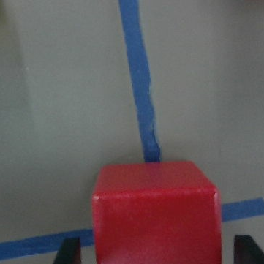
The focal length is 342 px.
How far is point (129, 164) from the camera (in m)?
0.174
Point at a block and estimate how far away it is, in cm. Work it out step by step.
Position in the image: (156, 224)
Edges: (94, 233), (221, 232)
Size in the image = √((221 − 94)² + (233 − 232)²) = 127 px
True size ≈ 4.9 cm
Depth = focal length × true size / size in the image = 342 × 4.9 / 127 = 13.2 cm
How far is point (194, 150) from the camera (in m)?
0.177
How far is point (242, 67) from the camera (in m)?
0.169
